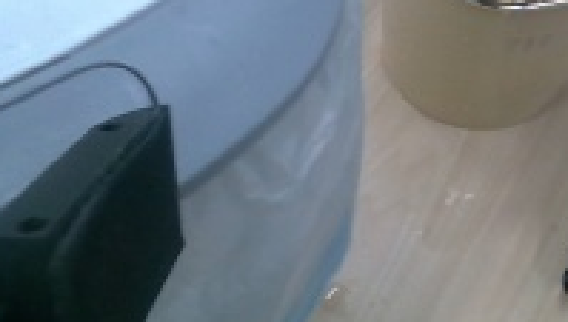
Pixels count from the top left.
**Question:** How much distance separates the camera from the spot at column 198, row 180?
**Answer:** roughly 13 centimeters

**Question:** distance the spot at column 95, row 292 and the spot at column 198, row 180
**Answer:** roughly 6 centimeters

**Question:** how much farther is the spot at column 338, row 141 compared to the spot at column 95, row 292
**Answer:** roughly 8 centimeters

